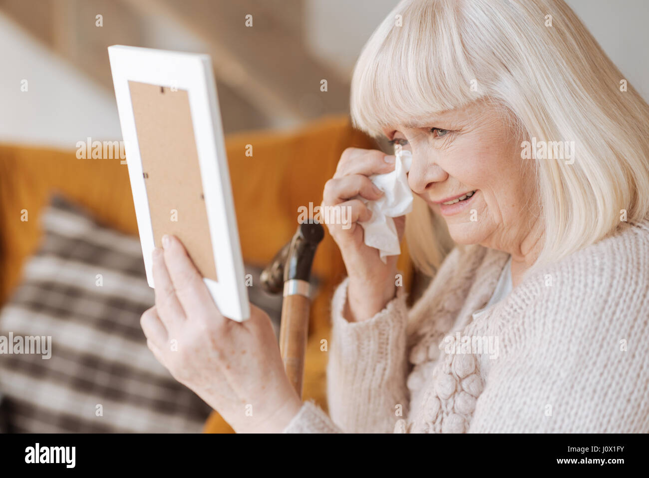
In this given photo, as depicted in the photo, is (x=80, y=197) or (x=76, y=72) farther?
(x=76, y=72)

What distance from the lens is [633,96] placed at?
32.1 inches

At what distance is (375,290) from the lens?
40.6 inches

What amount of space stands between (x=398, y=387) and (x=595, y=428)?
17.4 inches

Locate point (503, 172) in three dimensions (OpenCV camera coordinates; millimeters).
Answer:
(233, -86, 810)

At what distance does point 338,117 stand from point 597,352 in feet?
5.35

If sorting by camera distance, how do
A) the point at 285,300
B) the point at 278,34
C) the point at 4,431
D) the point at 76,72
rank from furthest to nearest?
the point at 76,72 → the point at 278,34 → the point at 4,431 → the point at 285,300

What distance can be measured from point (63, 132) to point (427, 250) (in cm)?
194

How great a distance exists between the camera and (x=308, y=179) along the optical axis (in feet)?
5.84

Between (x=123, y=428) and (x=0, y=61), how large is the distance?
5.30ft

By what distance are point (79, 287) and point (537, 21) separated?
1541mm

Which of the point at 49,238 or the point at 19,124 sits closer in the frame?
the point at 49,238

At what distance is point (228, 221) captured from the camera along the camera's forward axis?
599 mm

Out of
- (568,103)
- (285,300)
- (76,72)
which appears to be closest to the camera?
(568,103)

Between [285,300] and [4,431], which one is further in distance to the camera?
[4,431]

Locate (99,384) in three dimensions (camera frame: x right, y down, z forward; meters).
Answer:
(-0.64, 0.41, 1.78)

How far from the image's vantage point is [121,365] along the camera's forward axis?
1773 mm

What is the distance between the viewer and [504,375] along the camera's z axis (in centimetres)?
72

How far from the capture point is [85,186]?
6.63 ft

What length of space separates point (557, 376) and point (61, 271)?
64.0 inches

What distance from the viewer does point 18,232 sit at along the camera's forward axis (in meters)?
2.12

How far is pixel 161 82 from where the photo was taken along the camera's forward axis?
61cm

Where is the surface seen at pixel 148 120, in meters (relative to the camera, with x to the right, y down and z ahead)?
(-0.19, -0.12, 0.66)
